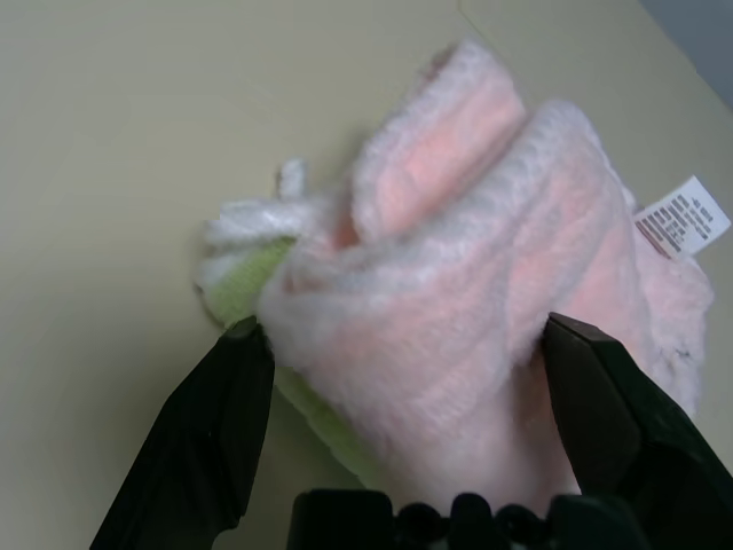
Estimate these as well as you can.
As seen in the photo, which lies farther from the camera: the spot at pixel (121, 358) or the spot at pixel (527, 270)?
The spot at pixel (121, 358)

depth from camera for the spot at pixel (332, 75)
0.260 metres

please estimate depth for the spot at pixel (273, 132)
0.215 metres

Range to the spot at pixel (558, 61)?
0.470 metres

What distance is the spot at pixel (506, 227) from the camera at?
0.103 metres

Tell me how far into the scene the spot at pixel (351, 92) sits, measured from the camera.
0.261 metres

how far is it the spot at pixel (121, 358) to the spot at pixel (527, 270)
0.124 metres

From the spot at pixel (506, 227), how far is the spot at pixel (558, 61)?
0.459 metres

